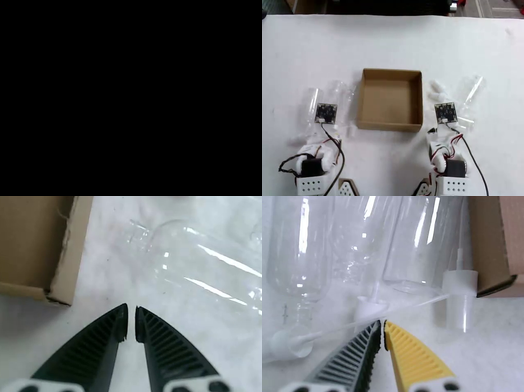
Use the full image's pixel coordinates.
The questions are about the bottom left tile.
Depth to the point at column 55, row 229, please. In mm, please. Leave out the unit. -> 155
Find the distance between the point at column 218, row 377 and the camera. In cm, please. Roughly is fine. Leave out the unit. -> 8
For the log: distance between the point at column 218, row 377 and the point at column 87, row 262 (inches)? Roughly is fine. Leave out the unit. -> 4
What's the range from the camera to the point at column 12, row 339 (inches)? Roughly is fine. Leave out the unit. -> 6
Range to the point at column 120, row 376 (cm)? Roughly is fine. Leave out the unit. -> 15
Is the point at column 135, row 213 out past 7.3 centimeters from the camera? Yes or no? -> yes
